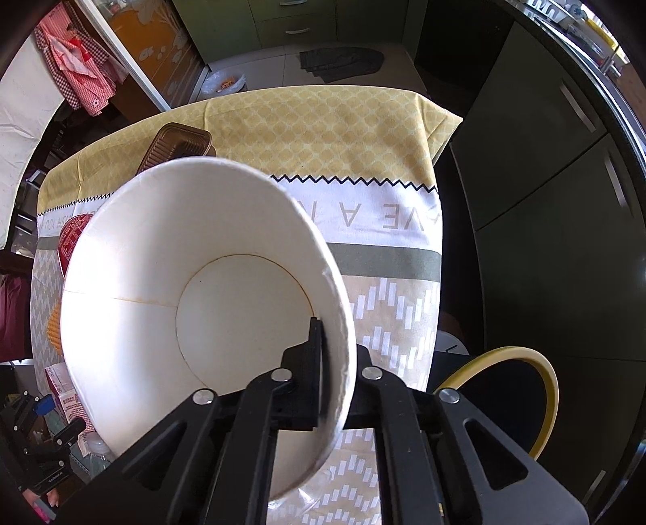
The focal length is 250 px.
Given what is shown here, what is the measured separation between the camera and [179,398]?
130 mm

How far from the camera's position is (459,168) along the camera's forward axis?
83.8cm

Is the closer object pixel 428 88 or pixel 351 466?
pixel 351 466

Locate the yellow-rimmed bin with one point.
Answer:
(521, 395)

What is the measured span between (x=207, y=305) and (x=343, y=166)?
14.0cm

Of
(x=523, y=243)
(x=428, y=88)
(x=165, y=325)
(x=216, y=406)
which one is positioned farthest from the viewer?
(x=428, y=88)

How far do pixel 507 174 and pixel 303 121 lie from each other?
689 mm

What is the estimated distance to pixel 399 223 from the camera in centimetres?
16.9

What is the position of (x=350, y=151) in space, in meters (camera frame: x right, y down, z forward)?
(0.023, -0.087, 0.173)

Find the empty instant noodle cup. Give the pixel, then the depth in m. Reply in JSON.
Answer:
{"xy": [201, 299], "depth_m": 0.158}

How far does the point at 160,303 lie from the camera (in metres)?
0.139

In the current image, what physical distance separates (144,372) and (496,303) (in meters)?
0.882

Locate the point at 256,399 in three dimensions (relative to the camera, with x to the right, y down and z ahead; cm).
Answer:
(-1.9, 4.0, 6.6)

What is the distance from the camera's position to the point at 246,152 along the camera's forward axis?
18.1 cm

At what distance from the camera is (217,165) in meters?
0.082

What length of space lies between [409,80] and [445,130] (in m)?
1.282

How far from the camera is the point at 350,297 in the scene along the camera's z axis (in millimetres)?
165

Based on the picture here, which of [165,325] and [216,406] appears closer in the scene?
[216,406]

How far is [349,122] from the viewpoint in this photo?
16.9 cm
